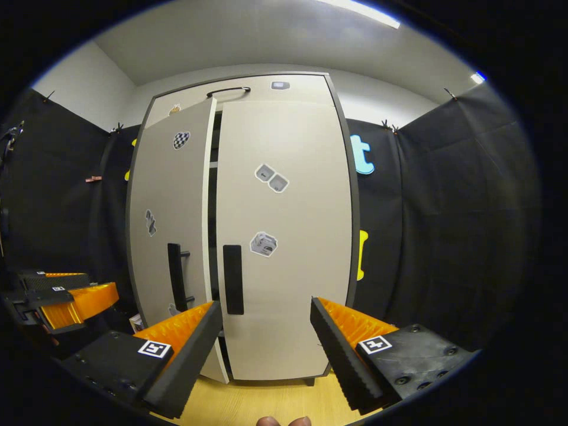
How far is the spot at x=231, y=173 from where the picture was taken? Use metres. 0.323m.
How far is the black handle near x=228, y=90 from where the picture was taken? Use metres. 0.376m.
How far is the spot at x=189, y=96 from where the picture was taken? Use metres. 0.371m.
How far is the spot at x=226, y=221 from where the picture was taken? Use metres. 0.315m.
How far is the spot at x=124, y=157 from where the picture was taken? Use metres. 0.723m.
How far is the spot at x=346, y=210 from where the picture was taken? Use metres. 0.343m.
